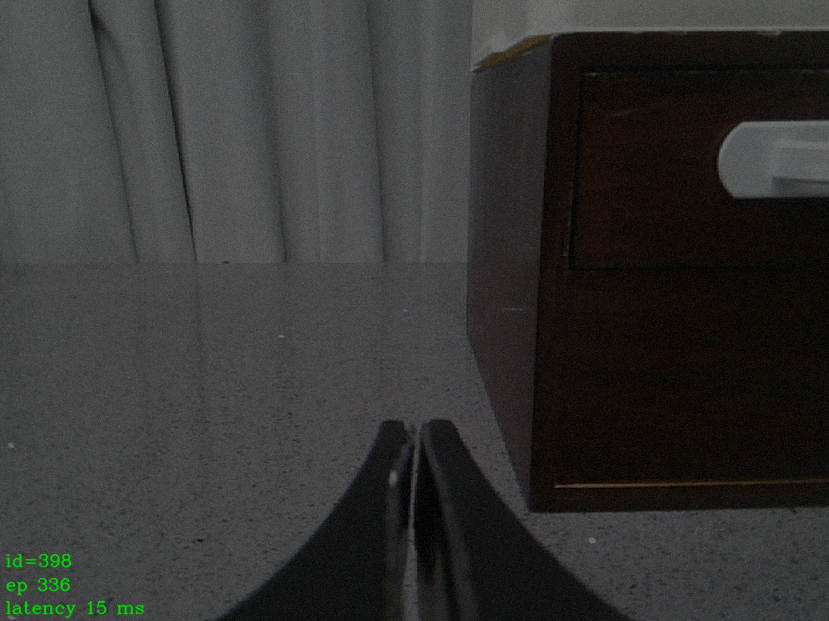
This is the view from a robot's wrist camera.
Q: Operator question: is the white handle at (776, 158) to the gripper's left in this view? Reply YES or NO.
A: NO
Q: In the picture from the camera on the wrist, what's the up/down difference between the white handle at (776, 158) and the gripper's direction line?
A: 29 mm up
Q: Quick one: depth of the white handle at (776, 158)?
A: 255 mm
